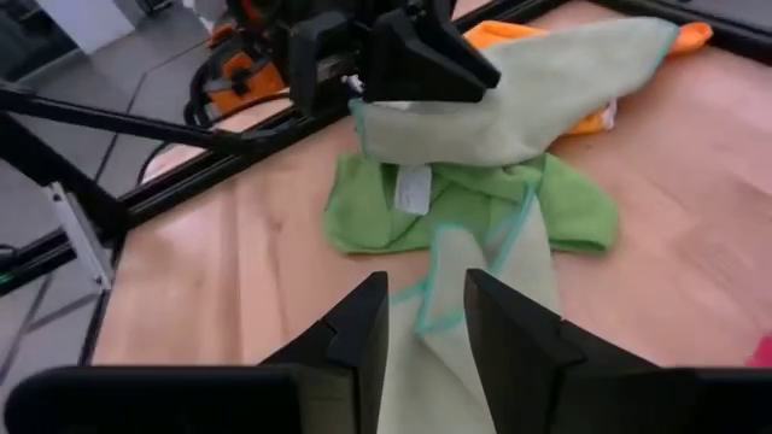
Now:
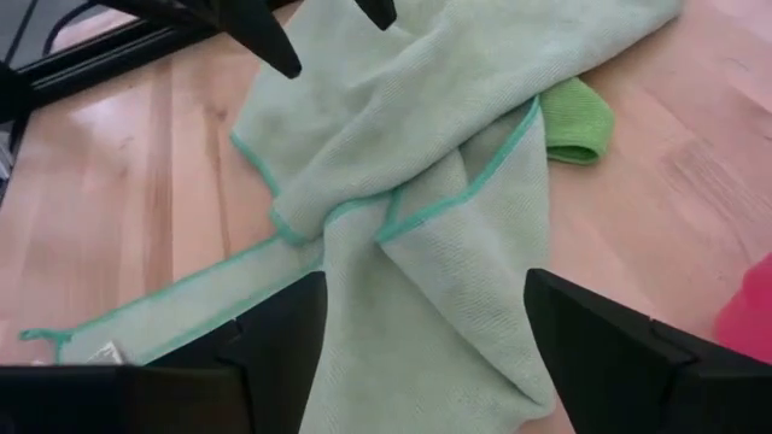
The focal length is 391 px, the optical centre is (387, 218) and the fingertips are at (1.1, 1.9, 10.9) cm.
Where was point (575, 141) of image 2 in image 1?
[582, 234]
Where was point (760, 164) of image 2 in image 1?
[767, 245]
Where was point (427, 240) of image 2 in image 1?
[463, 337]
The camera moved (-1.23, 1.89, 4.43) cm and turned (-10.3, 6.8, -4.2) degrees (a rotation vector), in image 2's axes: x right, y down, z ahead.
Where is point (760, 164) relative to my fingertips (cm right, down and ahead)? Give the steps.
Match in image 1: (767, 245)
Lens distortion: small
With the camera's turn undone = (767, 245) rotated by (10.3, -6.8, 4.2) degrees = (685, 199)
Parallax in x = 685 − 760 = -75 px
Pixels from centre = 685 − 387 = 298 px
Depth = (focal length × move right − pixels from centre × move ahead) ÷ parallax = (391 × (-1.23) − 298 × 4.43) ÷ (-75) = (-480.93 − 1320.14) ÷ (-75) = -1801.07 ÷ (-75) = 24.0 cm
Right of the camera ≈ 23.2 cm
Down from the camera ≈ -3.4 cm
Offset = (right, down, depth) − fingertips = (23.2, -3.4, 24.0) − (1.1, 1.9, 10.9) = (22.1, -5.3, 13.1) cm
Is that point where the fingertips would close? no
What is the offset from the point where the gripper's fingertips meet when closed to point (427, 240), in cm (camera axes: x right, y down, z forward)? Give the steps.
Match in image 1: (463, 337)
Lens distortion: small
With the camera's turn undone = (463, 337) rotated by (10.3, -6.8, 4.2) degrees = (408, 266)
Parallax in y = 266 − 240 = 26 px
Pixels from centre = 266 − 218 = 48 px
Depth = (focal length × move down − pixels from centre × move ahead) ÷ parallax = (391 × 1.89 − 48 × 4.43) ÷ 26 = (738.99 − 212.64) ÷ 26 = 526.35 ÷ 26 = 20.2 cm
Right of the camera = (x − centre x) × depth ÷ focal length = (427 − 387) × 20.2 ÷ 391 = 2.1 cm
Down from the camera = (y − centre y) × depth ÷ focal length = (240 − 218) × 20.2 ÷ 391 = 1.1 cm
Offset = (right, down, depth) − fingertips = (2.1, 1.1, 20.2) − (1.1, 1.9, 10.9) = (1.0, -0.8, 9.3) cm
Is that point where the fingertips would close? no
